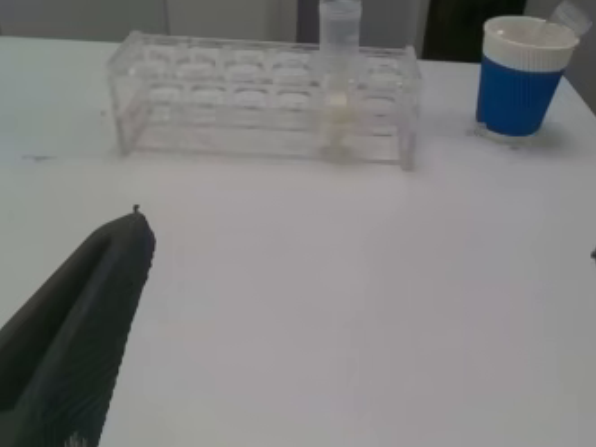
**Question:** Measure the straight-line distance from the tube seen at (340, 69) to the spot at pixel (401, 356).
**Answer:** Roughly 9.7 inches in a straight line.

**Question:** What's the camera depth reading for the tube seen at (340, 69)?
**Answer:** It's about 18.4 inches away.

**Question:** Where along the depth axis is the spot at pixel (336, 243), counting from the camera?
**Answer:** Looks like 15.6 inches.

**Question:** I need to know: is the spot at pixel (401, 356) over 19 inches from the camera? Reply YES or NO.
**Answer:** NO

